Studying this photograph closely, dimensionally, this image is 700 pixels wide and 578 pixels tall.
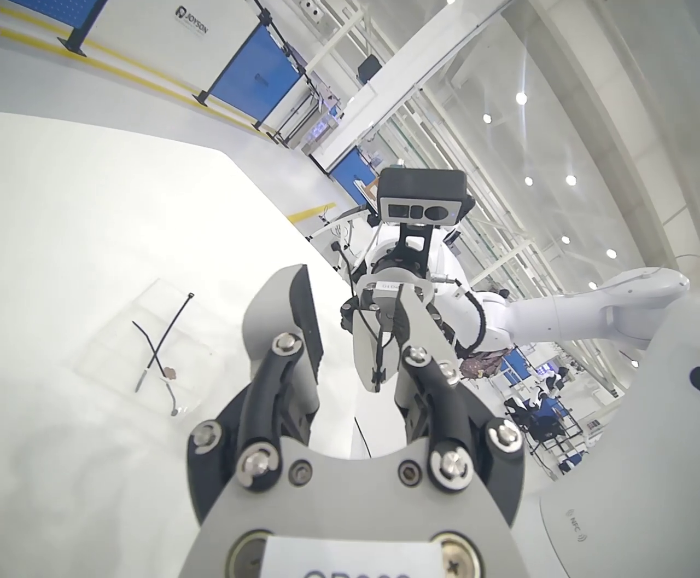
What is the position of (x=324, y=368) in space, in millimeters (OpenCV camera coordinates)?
(-52, 132, 435)

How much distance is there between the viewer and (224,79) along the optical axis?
2741 millimetres

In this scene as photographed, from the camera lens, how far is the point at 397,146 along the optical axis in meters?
5.11

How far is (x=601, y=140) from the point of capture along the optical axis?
3594mm

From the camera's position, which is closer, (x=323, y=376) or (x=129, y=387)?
(x=129, y=387)

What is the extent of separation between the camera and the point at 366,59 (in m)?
4.14

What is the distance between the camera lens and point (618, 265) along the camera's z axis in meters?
4.47

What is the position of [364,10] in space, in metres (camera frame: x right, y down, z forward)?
(0.136, -4.515, 3.956)

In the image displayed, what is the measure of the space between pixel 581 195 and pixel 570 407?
12.338 ft

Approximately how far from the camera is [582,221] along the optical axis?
14.556ft

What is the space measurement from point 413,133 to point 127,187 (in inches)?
220.37

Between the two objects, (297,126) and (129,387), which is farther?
(297,126)

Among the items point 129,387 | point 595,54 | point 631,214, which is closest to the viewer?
point 129,387

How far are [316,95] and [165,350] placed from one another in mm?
4985

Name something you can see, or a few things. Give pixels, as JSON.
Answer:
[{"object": "clear flat tray", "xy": [117, 350]}, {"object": "zip tie", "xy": [379, 350]}]

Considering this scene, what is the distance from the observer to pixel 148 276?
0.945ft

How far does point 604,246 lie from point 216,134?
20.415 feet

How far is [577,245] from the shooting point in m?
4.63
